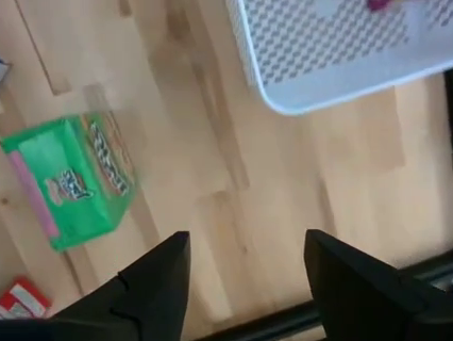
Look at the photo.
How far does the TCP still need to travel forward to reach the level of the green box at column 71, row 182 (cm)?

9.2 centimeters

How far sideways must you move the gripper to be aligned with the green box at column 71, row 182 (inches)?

3.8 inches left

